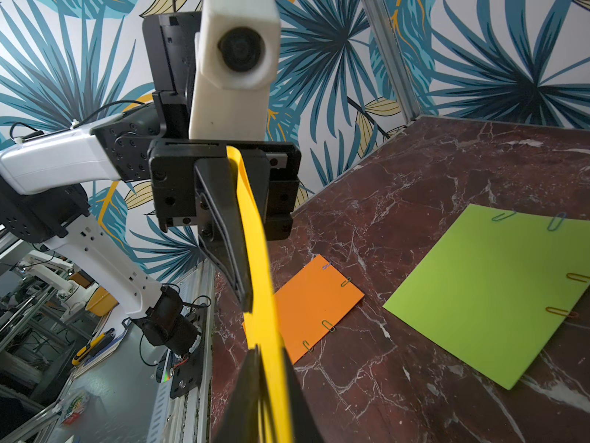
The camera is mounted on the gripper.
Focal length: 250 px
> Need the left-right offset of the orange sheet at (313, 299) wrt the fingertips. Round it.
right: 9 cm
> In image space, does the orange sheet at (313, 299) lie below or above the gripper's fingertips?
above
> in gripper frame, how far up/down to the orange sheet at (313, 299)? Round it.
down: 23 cm
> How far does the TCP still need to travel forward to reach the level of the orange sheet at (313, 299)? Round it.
approximately 28 cm
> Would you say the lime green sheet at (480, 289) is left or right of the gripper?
right
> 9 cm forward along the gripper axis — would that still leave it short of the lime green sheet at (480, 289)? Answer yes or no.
yes
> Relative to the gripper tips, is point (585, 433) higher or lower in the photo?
lower
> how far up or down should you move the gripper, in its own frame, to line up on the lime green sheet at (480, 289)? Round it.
down: 12 cm
